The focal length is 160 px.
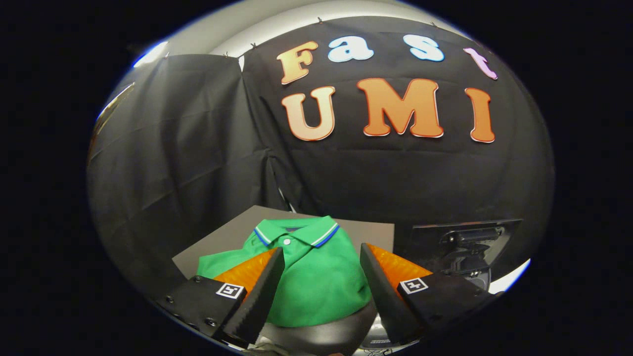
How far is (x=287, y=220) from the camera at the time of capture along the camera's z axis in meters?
0.342

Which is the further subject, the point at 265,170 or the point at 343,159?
the point at 265,170

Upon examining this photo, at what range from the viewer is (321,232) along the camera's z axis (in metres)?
0.276

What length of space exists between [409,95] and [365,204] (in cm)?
69.9

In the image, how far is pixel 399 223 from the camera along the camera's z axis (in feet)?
2.702

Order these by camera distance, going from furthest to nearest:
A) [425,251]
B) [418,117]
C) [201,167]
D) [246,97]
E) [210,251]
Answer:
[246,97], [201,167], [418,117], [425,251], [210,251]

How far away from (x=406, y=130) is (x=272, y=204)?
3.262 ft

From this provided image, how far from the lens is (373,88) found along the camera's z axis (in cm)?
59.6

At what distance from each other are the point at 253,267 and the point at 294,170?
1.010 metres

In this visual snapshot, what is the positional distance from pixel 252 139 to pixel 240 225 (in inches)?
30.83

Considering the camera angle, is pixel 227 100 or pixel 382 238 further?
pixel 227 100

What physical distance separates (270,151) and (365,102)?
0.690 meters

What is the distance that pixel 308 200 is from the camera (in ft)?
3.804

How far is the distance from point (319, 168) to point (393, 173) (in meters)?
0.418

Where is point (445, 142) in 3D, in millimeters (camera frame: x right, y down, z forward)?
(561, -218, 539)

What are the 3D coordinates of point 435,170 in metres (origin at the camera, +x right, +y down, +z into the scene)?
(0.538, -0.077, 0.613)

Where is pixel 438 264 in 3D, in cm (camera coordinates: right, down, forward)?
(31.3, 24.3, 28.8)

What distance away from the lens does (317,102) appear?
754 mm

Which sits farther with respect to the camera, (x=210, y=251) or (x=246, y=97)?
(x=246, y=97)

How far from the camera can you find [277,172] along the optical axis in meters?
1.095

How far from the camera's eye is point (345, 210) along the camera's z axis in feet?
3.233

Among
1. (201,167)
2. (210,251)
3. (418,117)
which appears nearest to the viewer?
(210,251)

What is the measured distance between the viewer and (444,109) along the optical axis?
18.85 inches
